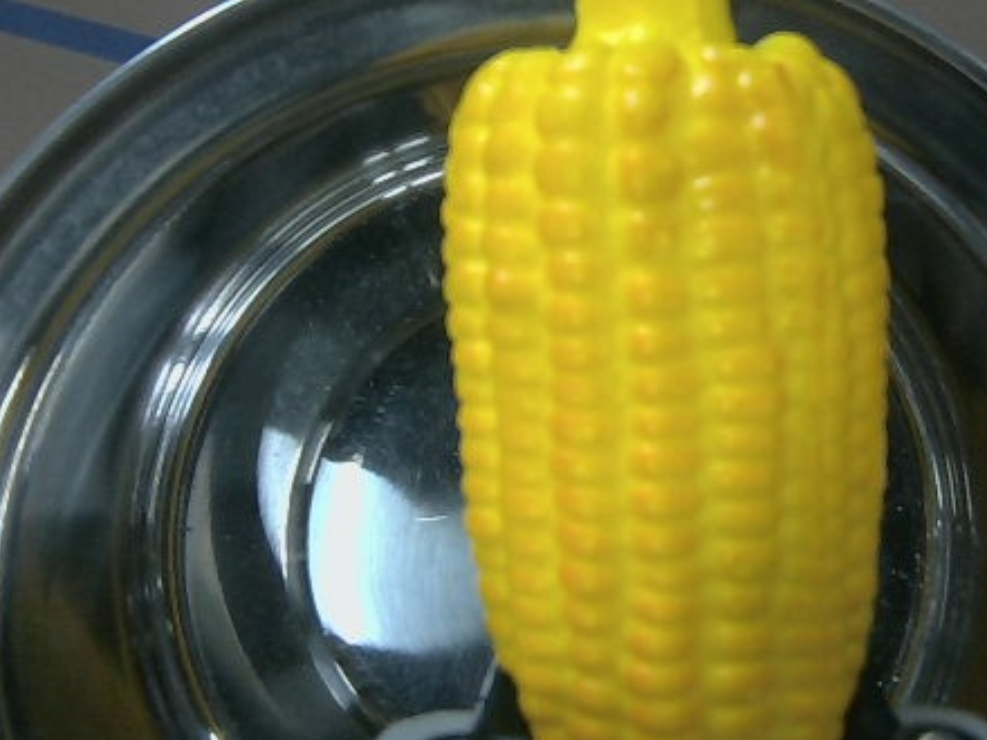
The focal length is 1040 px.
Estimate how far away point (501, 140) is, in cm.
11.9
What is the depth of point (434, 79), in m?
0.193
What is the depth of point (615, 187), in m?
0.113
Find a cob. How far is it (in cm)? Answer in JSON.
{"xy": [662, 214], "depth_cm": 11.4}
